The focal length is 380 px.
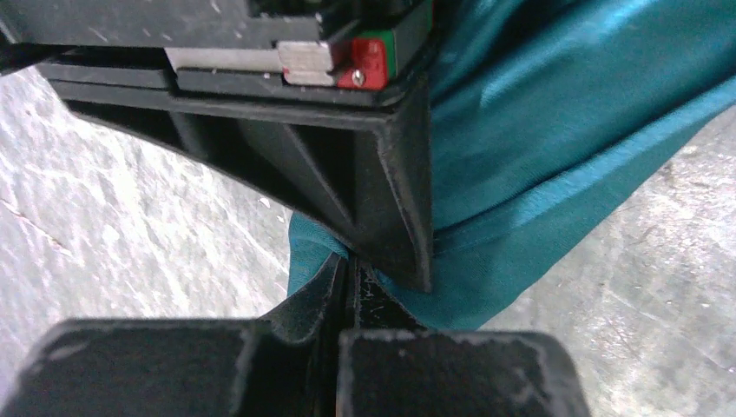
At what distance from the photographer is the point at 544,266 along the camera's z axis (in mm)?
123

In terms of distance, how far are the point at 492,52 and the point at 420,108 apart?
0.04m

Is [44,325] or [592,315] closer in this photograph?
[592,315]

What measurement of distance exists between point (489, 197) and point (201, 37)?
92mm

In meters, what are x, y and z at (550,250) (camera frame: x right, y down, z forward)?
(0.059, 0.013, 0.120)

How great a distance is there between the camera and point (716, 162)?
99 mm

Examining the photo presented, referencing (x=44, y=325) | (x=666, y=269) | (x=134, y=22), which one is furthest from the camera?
(x=44, y=325)

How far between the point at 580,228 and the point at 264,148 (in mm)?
99

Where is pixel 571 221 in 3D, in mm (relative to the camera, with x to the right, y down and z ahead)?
(62, 3, 114)

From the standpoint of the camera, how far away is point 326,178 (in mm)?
101

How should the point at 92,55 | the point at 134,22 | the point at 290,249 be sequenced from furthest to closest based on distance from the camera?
1. the point at 290,249
2. the point at 92,55
3. the point at 134,22

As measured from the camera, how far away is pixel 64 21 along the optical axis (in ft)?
0.24

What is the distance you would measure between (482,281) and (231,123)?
9.5 cm

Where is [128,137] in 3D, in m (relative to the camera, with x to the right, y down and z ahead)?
(-0.129, -0.040, 0.202)

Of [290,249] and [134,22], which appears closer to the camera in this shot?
[134,22]

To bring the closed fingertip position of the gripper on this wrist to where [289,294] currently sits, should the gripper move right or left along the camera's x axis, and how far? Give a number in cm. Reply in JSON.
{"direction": "left", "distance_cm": 3.1}

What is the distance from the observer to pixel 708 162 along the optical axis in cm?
9.9

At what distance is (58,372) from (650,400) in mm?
162

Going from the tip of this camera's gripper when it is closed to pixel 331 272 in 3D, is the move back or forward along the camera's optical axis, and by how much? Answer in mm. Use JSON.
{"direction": "back", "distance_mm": 37}

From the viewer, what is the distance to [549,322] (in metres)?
0.13

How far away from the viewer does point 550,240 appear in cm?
11.8

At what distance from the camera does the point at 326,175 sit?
10.0 cm

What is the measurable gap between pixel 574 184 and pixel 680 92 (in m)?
0.03

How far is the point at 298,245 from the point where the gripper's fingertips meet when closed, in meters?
0.03

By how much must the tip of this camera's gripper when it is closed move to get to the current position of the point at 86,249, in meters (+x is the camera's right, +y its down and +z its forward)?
(-0.192, 0.010, 0.112)

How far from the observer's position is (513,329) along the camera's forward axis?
13.9 cm

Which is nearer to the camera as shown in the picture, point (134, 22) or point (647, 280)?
point (134, 22)
